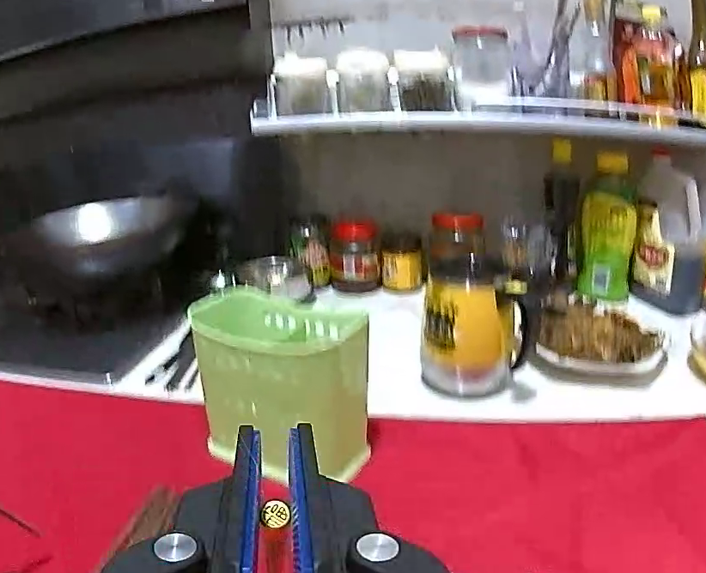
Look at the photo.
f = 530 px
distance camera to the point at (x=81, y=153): 36.0 inches
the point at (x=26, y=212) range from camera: 38.1 inches
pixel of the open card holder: no open card holder visible
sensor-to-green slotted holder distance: 15.3 inches
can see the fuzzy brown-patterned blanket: false
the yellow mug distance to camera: 20.5 inches
